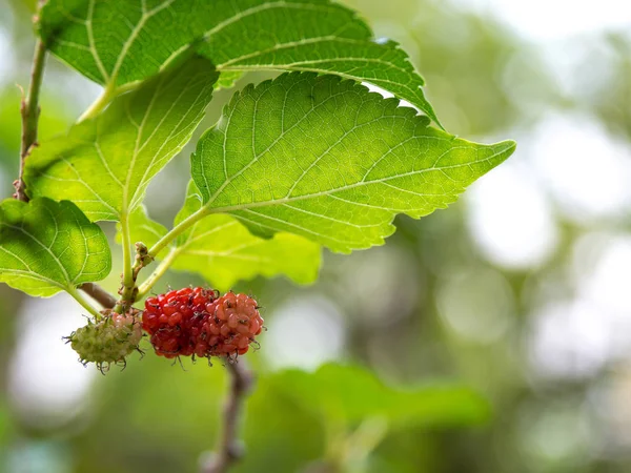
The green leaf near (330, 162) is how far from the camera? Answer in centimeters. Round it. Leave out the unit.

18

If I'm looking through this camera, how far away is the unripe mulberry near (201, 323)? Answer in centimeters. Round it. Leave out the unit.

19

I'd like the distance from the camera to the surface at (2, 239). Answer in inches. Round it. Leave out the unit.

7

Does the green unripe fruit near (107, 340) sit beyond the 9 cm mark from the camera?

yes

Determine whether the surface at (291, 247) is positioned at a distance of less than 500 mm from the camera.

yes

